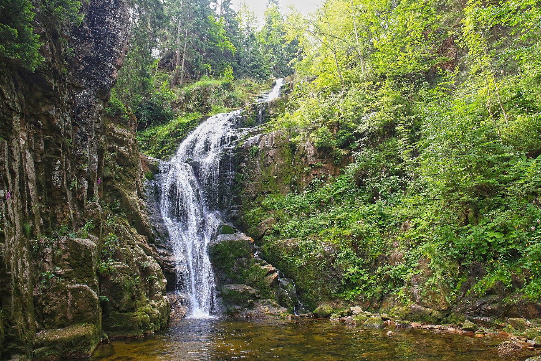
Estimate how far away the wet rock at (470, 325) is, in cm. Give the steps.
Endpoints: (462, 324), (477, 326)
Actual span ≈ 34.8 cm
Span in the image = √((477 − 462)² + (326 − 324)²) = 15 px
Focal length ≈ 290 px
Depth = focal length × actual span ÷ span in the image = 290 × 34.8 ÷ 15 = 672.8 cm
